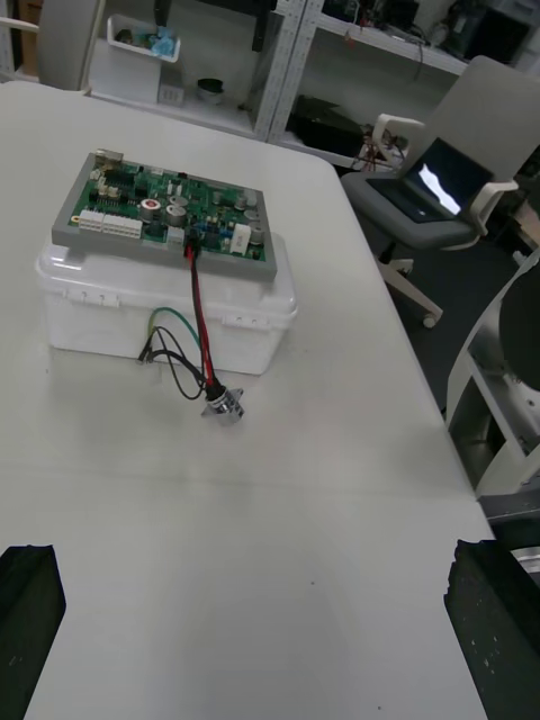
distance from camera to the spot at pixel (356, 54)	270 cm
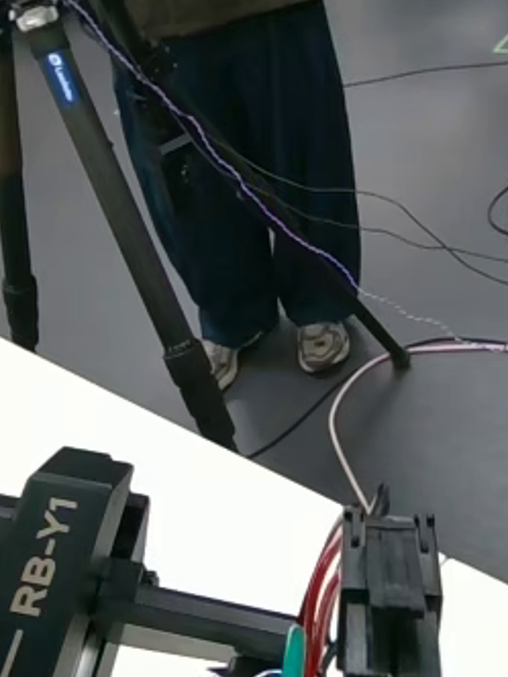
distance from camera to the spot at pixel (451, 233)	213 cm
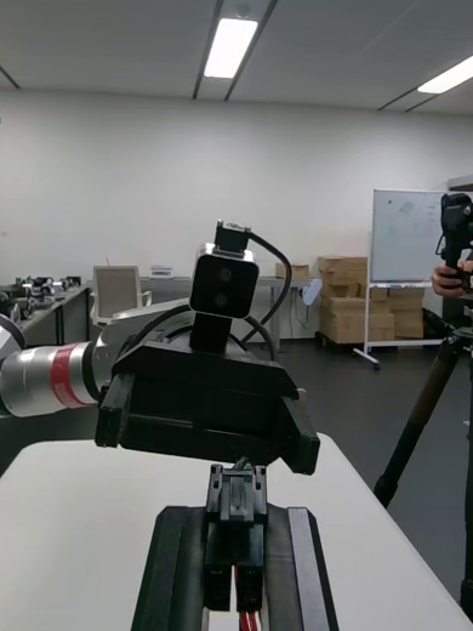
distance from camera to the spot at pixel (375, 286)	482 cm
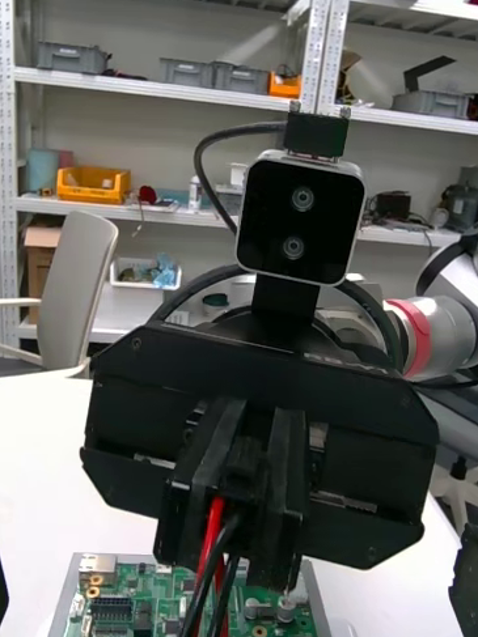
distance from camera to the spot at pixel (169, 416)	17 cm
